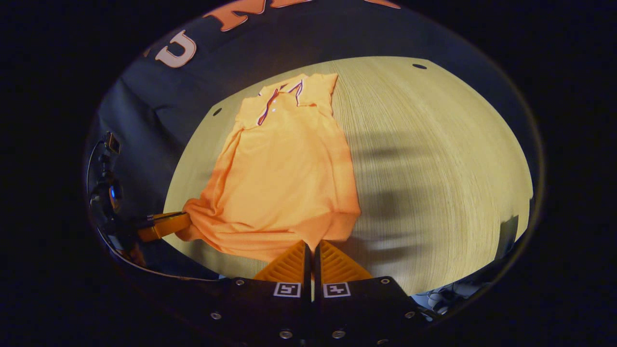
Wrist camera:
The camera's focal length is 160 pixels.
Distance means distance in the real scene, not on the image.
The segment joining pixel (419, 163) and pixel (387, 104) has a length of 14.7 cm.
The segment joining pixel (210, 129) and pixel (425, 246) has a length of 66.9 cm.
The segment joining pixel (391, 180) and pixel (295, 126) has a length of 20.0 cm.
